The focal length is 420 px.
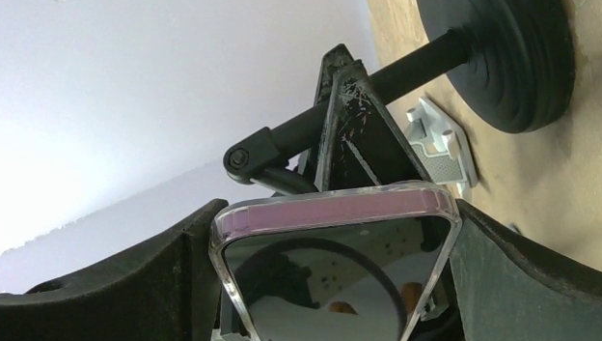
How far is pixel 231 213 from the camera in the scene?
0.120 m

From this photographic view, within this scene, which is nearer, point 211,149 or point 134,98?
point 134,98

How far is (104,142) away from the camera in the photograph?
707 millimetres

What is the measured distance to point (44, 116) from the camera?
61.5 centimetres

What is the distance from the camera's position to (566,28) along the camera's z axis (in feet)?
0.499

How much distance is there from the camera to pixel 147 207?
0.880 meters

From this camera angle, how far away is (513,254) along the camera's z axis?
89 millimetres

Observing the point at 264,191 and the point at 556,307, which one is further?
the point at 264,191

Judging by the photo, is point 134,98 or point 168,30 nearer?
point 168,30

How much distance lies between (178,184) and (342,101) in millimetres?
743

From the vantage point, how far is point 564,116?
181mm

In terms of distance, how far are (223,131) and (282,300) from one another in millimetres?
668

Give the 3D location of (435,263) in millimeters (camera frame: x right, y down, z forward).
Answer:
(44, 31, 135)

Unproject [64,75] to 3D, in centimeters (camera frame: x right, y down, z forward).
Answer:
(-29.7, -12.0, 55.6)

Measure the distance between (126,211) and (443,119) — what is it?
0.714 metres

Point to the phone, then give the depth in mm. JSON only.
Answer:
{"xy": [332, 294], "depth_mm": 144}

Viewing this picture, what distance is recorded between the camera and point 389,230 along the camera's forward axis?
4.70 inches

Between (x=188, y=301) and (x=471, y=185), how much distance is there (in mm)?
318
